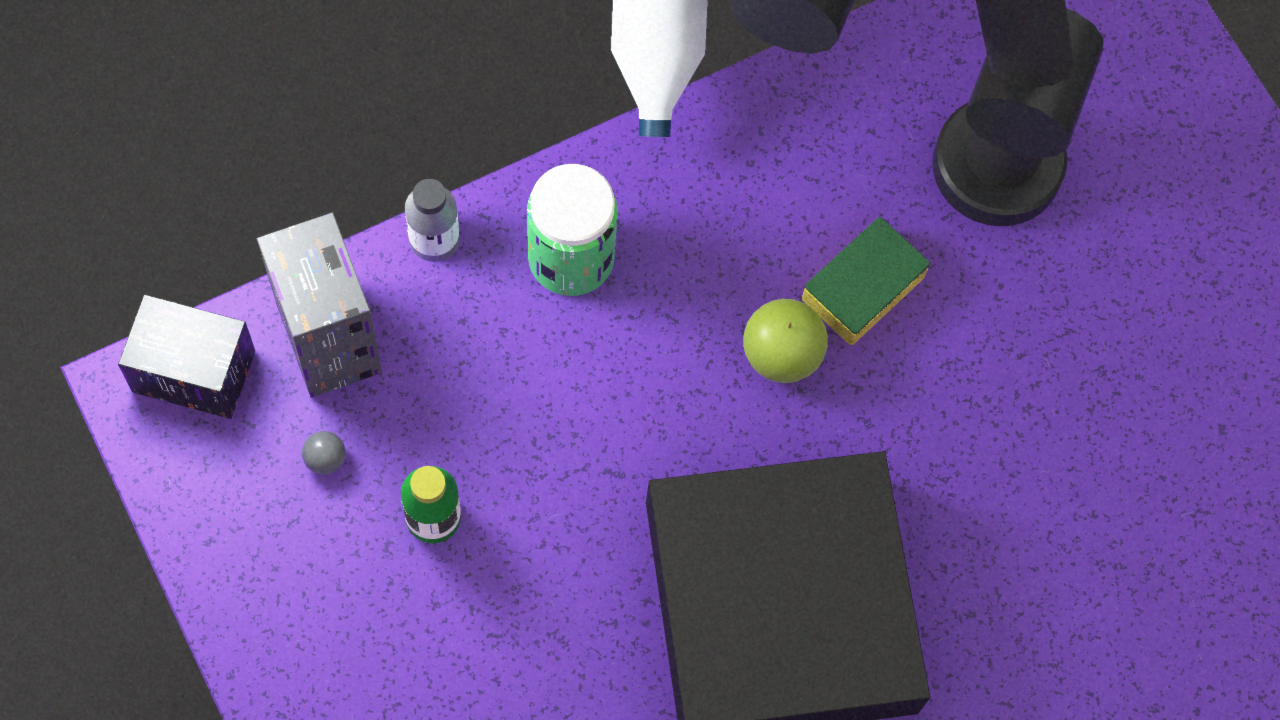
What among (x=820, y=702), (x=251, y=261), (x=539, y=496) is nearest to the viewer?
(x=820, y=702)

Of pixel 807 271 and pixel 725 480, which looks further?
pixel 807 271

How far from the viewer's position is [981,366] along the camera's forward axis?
7.196 ft

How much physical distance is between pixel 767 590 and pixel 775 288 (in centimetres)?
32.3

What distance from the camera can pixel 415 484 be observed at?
2022 mm

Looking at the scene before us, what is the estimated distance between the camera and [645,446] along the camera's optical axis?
215.4 cm

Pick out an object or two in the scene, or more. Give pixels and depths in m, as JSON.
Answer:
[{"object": "jar", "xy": [571, 229], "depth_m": 2.080}, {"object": "bottle", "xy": [432, 221], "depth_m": 2.132}]

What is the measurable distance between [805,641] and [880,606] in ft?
0.24

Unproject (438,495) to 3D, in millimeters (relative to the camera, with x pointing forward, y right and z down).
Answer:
(2020, -175, 118)

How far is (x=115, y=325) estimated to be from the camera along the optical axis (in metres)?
3.04

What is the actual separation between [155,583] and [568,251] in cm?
106.7

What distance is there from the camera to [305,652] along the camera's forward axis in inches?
81.71

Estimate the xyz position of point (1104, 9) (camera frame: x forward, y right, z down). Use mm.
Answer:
(2329, 465, -351)

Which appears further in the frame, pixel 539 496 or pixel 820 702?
pixel 539 496

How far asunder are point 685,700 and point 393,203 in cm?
128.1

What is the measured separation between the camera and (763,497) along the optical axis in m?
2.06

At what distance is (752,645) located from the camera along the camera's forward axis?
2018 mm

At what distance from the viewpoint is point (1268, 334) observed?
2.22 m
